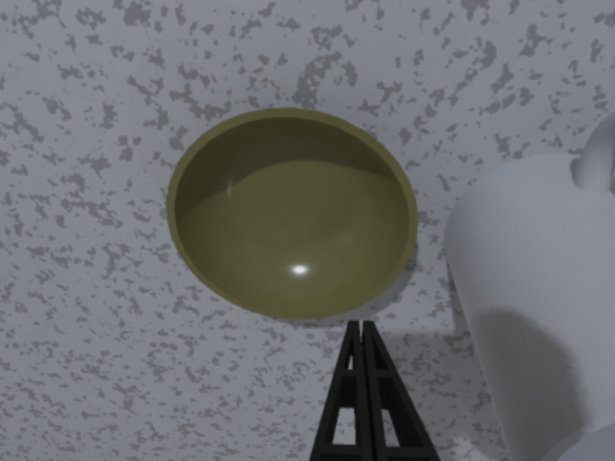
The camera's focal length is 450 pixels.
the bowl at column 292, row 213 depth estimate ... 182 mm.
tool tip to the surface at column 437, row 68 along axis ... 65 mm.
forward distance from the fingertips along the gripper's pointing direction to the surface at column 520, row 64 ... 64 mm.
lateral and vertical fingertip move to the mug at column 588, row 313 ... Right 51 mm, then up 20 mm.
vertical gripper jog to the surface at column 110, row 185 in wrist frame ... Up 5 mm.
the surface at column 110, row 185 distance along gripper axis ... 68 mm.
